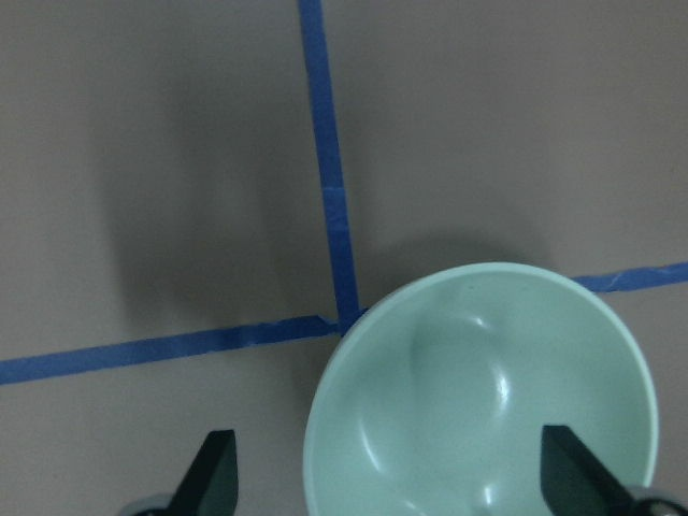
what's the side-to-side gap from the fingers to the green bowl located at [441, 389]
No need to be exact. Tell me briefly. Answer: Roughly 3 centimetres right for the green bowl.
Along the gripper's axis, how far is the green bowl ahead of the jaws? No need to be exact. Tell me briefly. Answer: About 6 centimetres.
